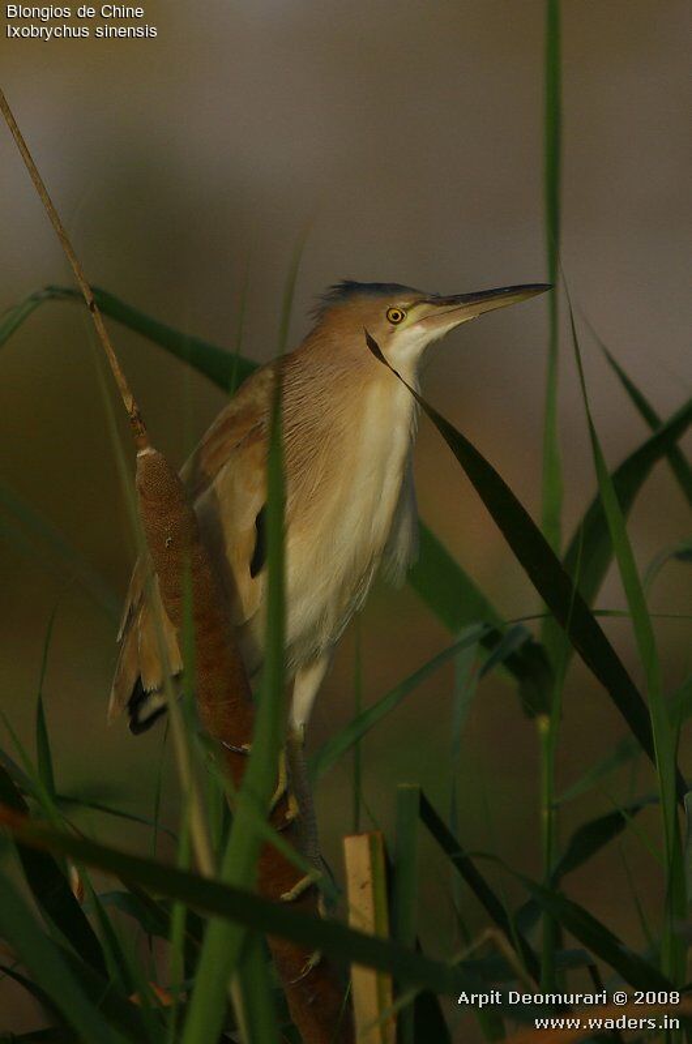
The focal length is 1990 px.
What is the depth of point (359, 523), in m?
0.855
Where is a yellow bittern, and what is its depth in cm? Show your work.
Position in the image: (321, 490)
Edges: (145, 728), (427, 294)
Size in pixels = √((427 - 145)² + (728 - 294)²) = 518 px
Physical size ≈ 22.5 cm
Distance from the camera = focal length × physical size / size in pixels = 1990 × 22.5 / 518 = 86.4 cm
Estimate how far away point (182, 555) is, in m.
0.619
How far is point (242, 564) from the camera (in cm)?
85.7
